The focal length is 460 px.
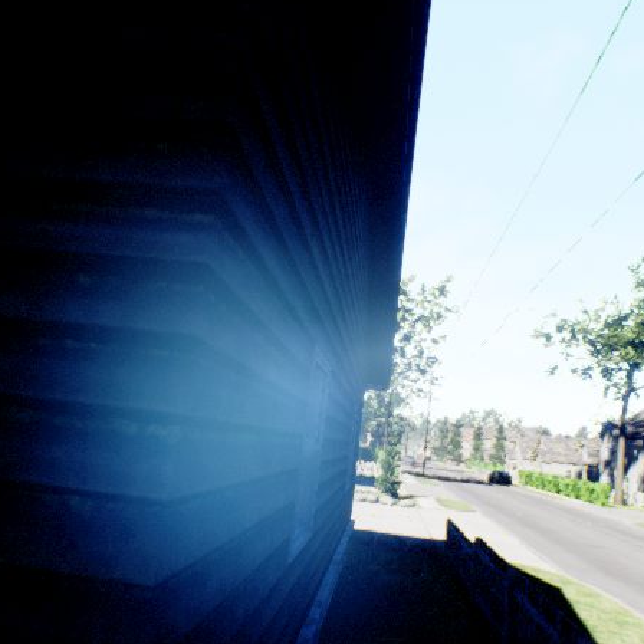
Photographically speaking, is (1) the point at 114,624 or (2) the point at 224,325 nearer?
(1) the point at 114,624

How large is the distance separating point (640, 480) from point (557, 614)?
53.7 m

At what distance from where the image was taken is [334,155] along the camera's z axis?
12.0ft

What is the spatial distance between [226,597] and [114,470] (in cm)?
91

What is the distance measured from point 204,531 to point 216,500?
0.12 metres

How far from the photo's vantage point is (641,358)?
128 ft

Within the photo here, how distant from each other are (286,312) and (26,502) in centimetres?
148

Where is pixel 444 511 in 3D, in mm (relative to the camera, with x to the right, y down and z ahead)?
(6047, 9319, 21462)

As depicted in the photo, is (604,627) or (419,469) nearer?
(604,627)

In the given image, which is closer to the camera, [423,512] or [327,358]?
[327,358]

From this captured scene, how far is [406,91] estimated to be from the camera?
10.8ft

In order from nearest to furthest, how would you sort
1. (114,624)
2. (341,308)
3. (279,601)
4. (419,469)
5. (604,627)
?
(114,624) → (279,601) → (341,308) → (604,627) → (419,469)

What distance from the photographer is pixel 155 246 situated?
1501 mm

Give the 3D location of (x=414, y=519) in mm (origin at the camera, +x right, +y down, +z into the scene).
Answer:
(3846, 8226, 18155)

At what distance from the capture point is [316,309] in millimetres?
3470

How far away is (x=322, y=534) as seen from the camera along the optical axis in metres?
5.09

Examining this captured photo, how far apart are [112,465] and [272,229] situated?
1.22 metres

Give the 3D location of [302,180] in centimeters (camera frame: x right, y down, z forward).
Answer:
(-10, -77, 267)

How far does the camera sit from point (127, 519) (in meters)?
1.29

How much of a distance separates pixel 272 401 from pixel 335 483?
4.15m

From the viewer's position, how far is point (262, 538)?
2368 mm

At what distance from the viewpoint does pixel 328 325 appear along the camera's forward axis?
413cm

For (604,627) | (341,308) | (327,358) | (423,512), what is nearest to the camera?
(327,358)
